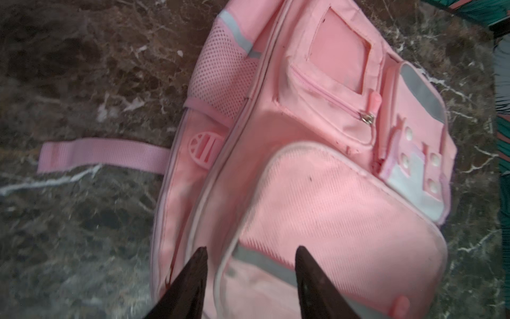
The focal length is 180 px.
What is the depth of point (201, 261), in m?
0.085
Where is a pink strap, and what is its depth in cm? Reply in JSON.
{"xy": [62, 155], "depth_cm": 16.4}
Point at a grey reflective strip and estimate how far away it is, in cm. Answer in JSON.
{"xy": [418, 89], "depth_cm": 21.7}
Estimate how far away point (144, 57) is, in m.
0.187
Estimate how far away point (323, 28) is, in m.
0.182
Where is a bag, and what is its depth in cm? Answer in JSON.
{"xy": [310, 156], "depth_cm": 13.7}
